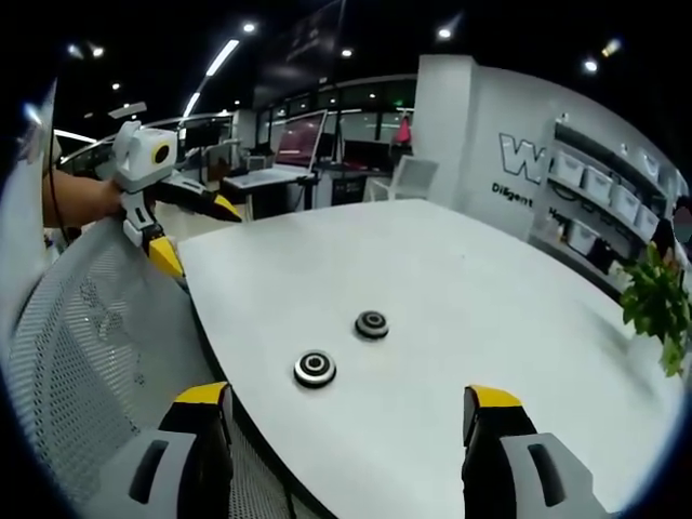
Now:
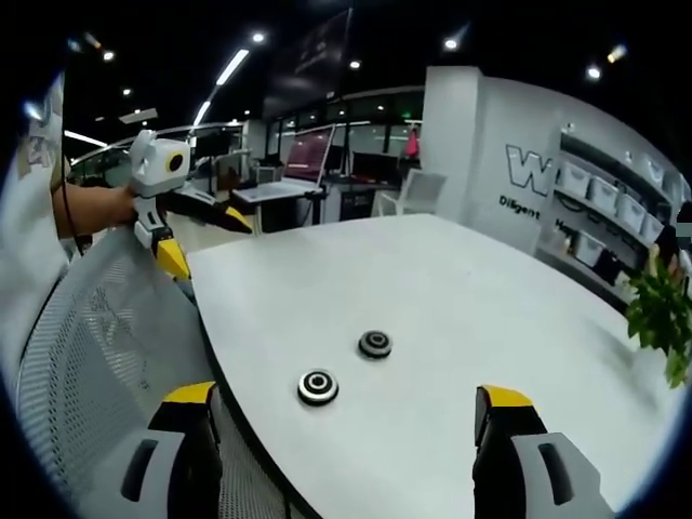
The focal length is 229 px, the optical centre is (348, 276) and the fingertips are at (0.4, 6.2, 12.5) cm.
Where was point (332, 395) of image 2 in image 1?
[329, 377]
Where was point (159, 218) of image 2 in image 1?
[148, 215]
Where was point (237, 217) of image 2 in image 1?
[227, 207]
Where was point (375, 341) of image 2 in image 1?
[372, 321]
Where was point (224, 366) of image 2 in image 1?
[218, 353]
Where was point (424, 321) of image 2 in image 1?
[419, 302]
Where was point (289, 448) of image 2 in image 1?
[287, 433]
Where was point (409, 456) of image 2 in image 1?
[409, 439]
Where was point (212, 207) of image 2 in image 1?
[201, 196]
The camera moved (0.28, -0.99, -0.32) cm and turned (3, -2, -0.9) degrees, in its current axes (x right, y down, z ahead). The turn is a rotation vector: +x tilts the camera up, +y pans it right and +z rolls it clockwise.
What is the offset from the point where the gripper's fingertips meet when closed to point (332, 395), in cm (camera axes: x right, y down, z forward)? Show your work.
Same point in image 1: (329, 377)
Lens distortion: small
Corrected for the turn = (329, 377) rotated by (-3, 2, 0.9) degrees = (335, 391)
Disparity in y = 391 - 395 = -4 px, too small to triangulate
Depth ~ 21.3 cm
Right of the camera ~ -1.7 cm
Down from the camera ~ 12.3 cm
From the fingertips = (right, down, depth) - fingertips = (-1.7, 12.3, 21.3) - (0.4, 6.2, 12.5) = (-2.1, 6.1, 8.8) cm
Would closing now pinch that exact spot? no
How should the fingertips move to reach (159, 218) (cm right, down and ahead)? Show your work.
Same point in image 1: (148, 215)
Lens distortion: too large to triangulate
Depth ~ 18.1 cm
Right of the camera ~ -20.6 cm
Down from the camera ~ -6.3 cm
From the fingertips = (right, down, depth) - fingertips = (-20.6, -6.3, 18.1) - (0.4, 6.2, 12.5) = (-21.0, -12.5, 5.6) cm
Would closing now pinch that exact spot? no
